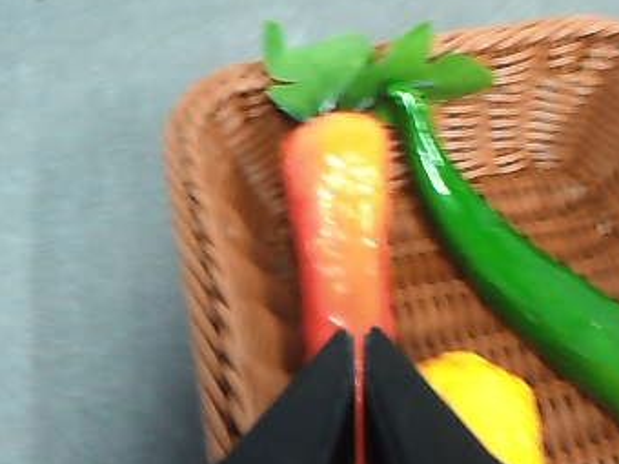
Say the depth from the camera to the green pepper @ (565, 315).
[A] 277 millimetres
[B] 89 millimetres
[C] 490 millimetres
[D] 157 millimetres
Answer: [A] 277 millimetres
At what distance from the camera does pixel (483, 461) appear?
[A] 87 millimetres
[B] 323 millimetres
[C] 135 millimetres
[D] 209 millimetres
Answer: [A] 87 millimetres
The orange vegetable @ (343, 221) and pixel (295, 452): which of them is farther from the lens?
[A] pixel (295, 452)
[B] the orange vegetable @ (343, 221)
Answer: [B] the orange vegetable @ (343, 221)
